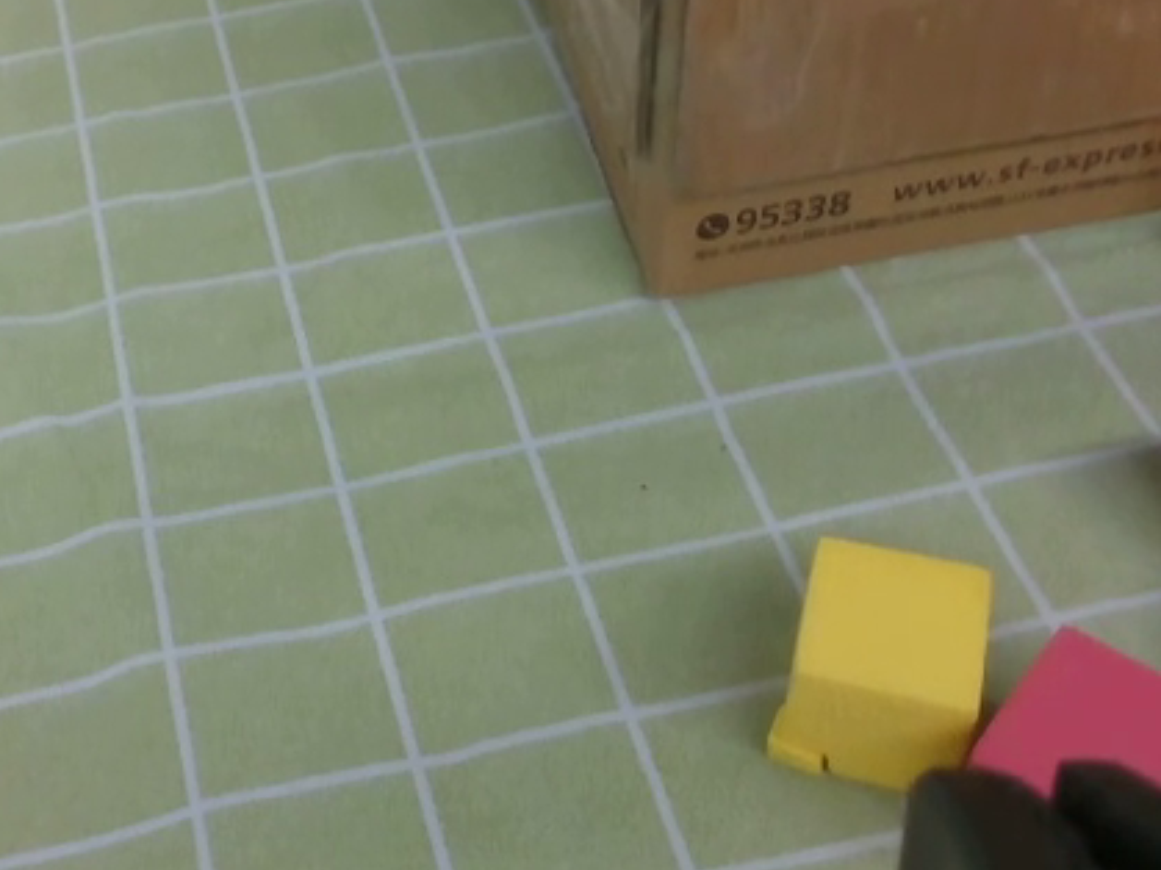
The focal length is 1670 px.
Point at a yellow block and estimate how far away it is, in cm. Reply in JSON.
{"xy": [882, 707], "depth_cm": 34.7}
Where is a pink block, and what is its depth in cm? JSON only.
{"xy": [1090, 705], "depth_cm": 33.4}
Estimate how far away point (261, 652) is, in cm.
40.3
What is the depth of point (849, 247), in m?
0.461
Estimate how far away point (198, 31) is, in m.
0.566
